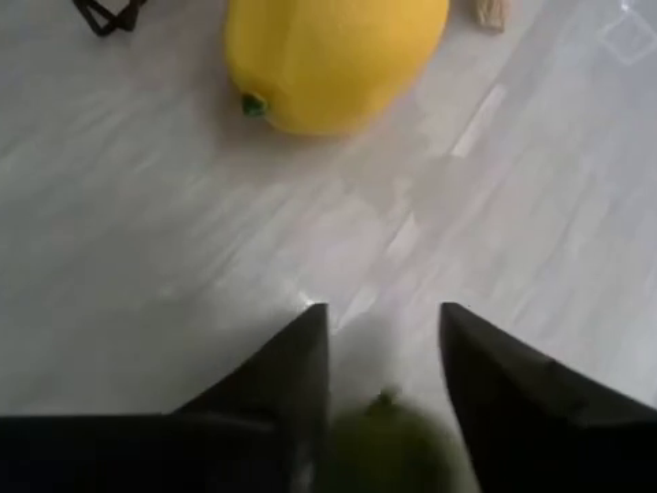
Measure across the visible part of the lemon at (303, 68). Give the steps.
Real span ~ 5.0 cm
Edges: (229, 68), (423, 68)
Span in pixels = 423 - 229 = 194 px
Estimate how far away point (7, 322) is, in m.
0.103
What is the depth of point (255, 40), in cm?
10.2
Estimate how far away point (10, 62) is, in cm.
11.3
